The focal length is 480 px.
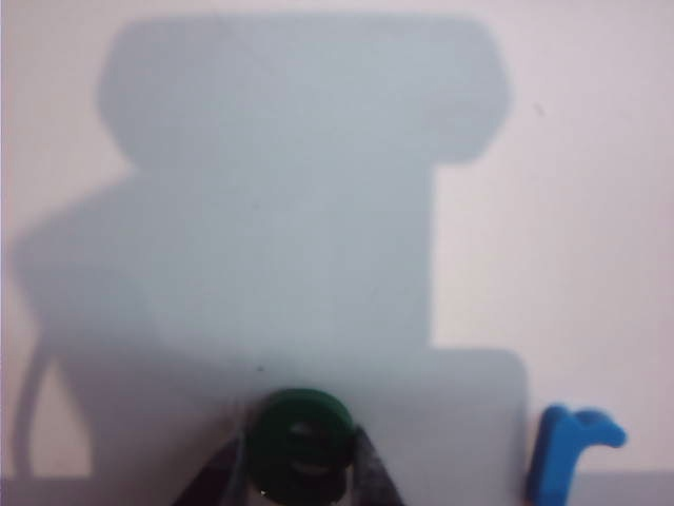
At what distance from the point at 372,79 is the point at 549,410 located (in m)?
0.078

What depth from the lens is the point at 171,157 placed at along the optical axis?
0.096m

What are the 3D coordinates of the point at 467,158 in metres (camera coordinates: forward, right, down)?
(0.097, 0.025, -0.019)

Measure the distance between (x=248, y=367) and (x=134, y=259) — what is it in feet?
0.105

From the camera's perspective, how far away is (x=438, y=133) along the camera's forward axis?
96 mm

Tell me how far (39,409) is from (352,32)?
101mm

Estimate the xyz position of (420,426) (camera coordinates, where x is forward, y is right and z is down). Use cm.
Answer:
(10.2, 1.7, 3.7)

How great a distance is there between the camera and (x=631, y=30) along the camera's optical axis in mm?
94

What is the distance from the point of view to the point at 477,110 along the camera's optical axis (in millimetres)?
96

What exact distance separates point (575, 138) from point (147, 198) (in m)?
0.087

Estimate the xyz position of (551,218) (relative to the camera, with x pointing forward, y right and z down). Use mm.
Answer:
(98, 42, -7)

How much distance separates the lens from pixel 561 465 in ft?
0.326

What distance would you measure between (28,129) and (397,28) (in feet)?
0.247

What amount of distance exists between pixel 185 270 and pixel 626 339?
93 millimetres

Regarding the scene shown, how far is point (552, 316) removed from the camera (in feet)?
0.329

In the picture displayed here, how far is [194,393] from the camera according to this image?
0.332 ft

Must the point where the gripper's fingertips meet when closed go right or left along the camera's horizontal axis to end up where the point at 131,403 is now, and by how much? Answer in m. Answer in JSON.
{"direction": "left", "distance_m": 0.036}

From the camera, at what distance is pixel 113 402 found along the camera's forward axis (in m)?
0.101

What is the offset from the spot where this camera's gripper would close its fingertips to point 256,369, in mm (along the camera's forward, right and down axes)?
(5, -9, -12)

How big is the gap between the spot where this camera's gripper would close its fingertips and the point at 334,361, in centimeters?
1.7

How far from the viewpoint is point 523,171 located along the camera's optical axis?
0.318ft
